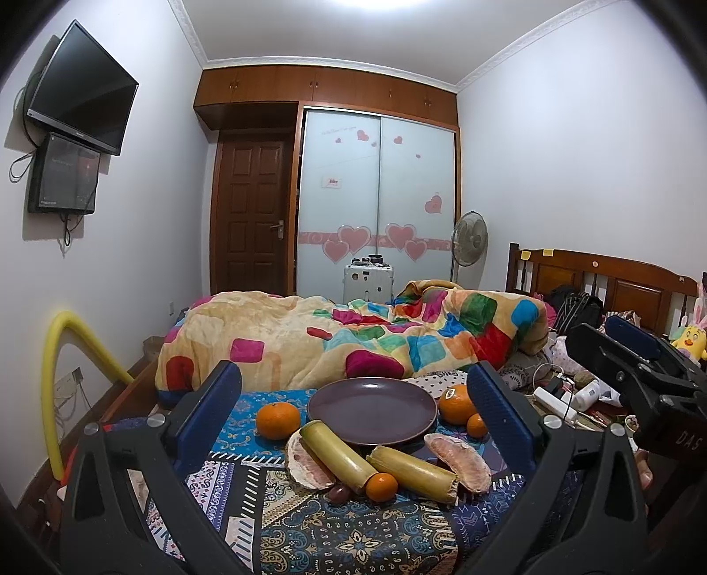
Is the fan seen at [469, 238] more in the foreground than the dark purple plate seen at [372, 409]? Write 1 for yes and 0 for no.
0
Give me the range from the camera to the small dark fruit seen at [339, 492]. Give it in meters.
Around 0.216 m.
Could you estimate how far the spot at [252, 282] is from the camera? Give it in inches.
Close to 107.7 in.
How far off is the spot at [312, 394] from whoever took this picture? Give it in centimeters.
About 44.9 cm.
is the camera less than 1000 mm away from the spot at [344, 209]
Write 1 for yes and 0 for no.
0
